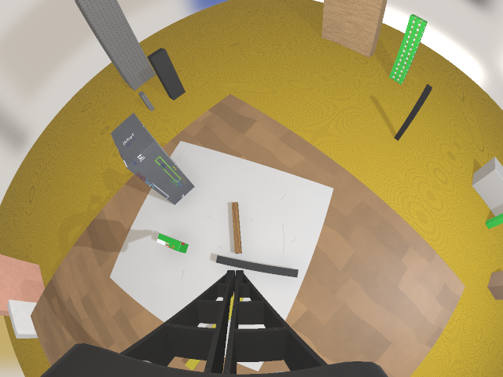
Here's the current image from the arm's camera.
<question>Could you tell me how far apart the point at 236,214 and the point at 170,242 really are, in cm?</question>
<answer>13.3 cm.</answer>
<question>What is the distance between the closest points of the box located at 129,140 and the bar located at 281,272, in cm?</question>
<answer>14.7 cm.</answer>
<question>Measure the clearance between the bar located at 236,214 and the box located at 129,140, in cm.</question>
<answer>9.5 cm.</answer>
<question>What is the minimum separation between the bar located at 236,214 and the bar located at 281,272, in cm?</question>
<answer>1.0 cm.</answer>
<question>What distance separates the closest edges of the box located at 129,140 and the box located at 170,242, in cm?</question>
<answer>6.8 cm.</answer>
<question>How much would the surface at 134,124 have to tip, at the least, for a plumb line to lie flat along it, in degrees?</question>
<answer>90 deg.</answer>
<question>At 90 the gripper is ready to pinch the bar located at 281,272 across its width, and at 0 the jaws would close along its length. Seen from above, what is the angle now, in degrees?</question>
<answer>12 deg.</answer>
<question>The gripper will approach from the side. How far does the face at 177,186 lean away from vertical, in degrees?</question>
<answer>0 deg.</answer>
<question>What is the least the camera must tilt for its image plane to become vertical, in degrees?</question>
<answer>65 deg.</answer>
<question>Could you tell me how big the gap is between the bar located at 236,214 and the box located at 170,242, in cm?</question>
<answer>9.3 cm.</answer>
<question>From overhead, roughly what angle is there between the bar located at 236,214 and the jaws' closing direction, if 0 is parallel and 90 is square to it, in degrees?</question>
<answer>86 deg.</answer>
